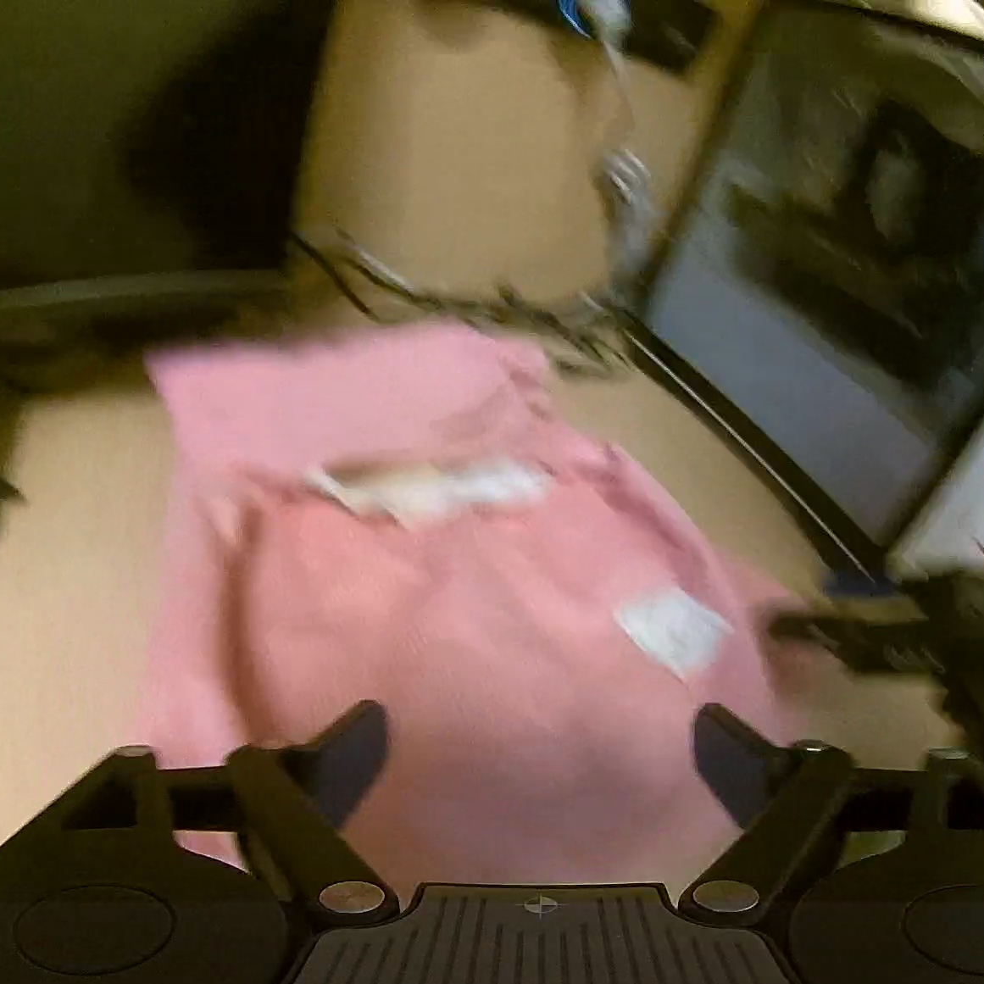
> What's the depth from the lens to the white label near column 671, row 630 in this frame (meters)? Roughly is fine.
about 0.31 m
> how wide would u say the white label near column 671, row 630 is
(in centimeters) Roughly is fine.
about 5 cm
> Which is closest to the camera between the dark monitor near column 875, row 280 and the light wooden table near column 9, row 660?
the light wooden table
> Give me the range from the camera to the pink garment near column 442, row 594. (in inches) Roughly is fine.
about 11 in
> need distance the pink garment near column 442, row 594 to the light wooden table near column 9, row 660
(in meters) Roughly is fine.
about 0.19 m
